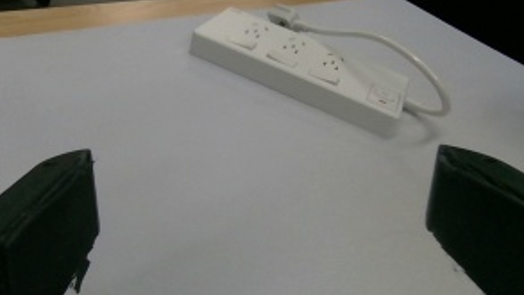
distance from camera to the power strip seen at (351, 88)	0.361 m.
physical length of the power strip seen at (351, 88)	0.211 m.
